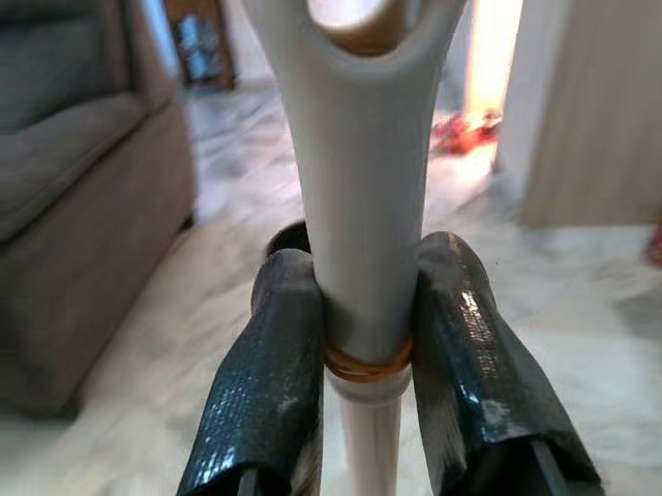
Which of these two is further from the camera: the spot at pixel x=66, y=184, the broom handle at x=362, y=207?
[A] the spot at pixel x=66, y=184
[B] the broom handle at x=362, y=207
A

